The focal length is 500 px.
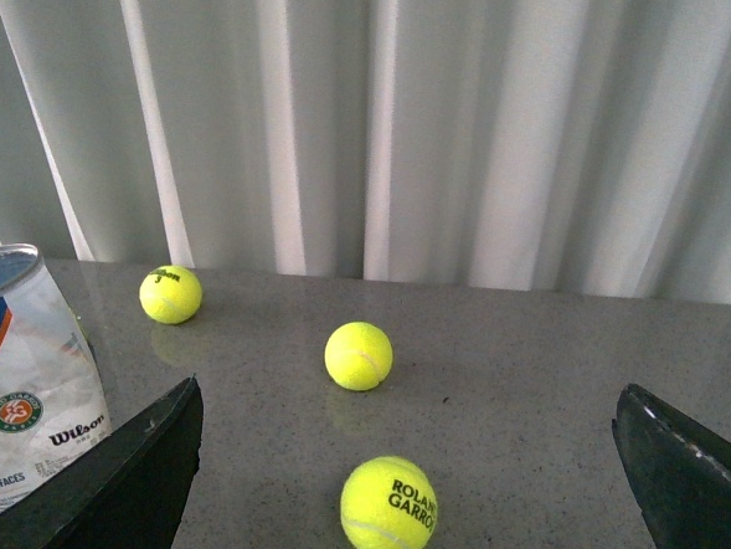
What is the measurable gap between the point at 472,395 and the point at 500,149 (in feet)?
0.998

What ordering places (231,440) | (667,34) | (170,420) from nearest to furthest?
(170,420)
(231,440)
(667,34)

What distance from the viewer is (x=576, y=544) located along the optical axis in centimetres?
36.0

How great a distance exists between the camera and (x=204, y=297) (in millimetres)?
644

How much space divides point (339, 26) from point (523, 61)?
21.1cm

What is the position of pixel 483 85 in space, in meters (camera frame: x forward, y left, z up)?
(0.590, -0.140, 0.225)

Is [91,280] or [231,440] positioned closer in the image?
[231,440]

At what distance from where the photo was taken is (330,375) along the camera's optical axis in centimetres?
49.2

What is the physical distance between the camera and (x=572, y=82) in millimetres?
564

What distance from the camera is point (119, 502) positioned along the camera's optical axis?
7.0 cm

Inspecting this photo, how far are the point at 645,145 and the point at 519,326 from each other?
262 millimetres

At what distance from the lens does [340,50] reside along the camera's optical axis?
0.581 m

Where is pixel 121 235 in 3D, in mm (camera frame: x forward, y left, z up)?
(722, 360, 57)

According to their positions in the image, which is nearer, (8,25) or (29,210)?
(8,25)

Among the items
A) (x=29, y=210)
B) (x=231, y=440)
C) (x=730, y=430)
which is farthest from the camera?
(x=29, y=210)

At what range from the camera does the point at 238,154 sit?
66.6 centimetres

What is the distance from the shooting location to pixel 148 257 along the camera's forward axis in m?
0.758

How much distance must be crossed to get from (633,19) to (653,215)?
23.0cm

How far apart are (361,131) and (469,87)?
140 mm

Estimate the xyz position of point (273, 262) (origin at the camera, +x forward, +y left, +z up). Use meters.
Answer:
(0.729, 0.135, 0.017)

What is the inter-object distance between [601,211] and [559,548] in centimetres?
45.0

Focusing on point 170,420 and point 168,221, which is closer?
point 170,420

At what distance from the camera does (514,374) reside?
527 mm
